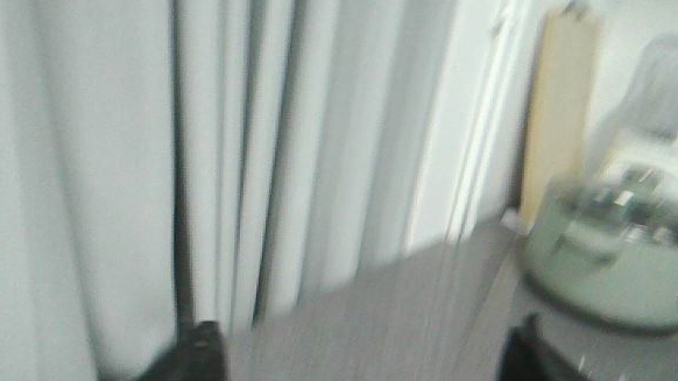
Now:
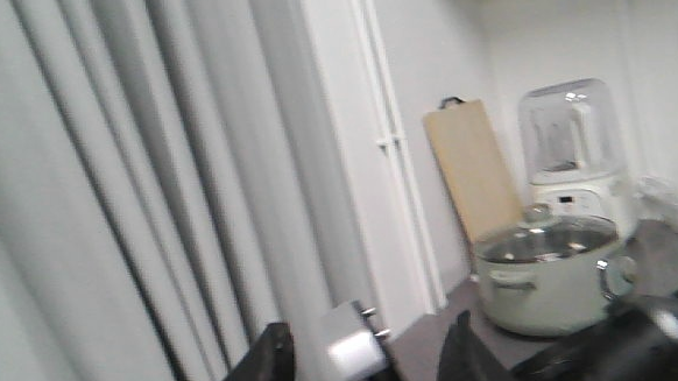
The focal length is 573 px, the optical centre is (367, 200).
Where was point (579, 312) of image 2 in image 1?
[644, 308]
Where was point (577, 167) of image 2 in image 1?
[673, 141]
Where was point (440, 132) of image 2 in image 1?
[552, 38]
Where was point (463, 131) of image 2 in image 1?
[571, 48]
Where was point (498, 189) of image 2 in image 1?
[571, 129]
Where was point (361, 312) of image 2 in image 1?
moved
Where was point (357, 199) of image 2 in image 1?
[444, 76]
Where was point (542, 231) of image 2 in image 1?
[629, 200]
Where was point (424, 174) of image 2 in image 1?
[515, 79]
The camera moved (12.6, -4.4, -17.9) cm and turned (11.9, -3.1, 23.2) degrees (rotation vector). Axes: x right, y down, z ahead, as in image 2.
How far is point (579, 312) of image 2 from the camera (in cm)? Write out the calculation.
In image 1: (644, 308)
Lens distortion: small
With the camera's turn undone = (644, 308) rotated by (-11.9, 3.1, -23.2) degrees = (742, 303)
Parallax in x = 742 − 579 = 163 px
Pixels from centre = 742 − 367 = 375 px
Depth = (focal length × move right − pixels from centre × move ahead) / parallax = (573 × 12.6 − 375 × (-17.9)) / 163 = (7219.8 − (-6712.5)) / 163 = 13932.3 / 163 = 85.5 cm
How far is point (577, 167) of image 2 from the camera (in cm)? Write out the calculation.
In image 1: (673, 141)
Lens distortion: small
With the camera's turn undone = (673, 141) rotated by (-11.9, 3.1, -23.2) degrees = (681, 134)
Parallax in x = 681 − 577 = 104 px
Pixels from centre = 681 − 367 = 314 px
Depth = (focal length × move right − pixels from centre × move ahead) / parallax = (573 × 12.6 − 314 × (-17.9)) / 104 = (7219.8 − (-5620.6)) / 104 = 12840.4 / 104 = 123.5 cm
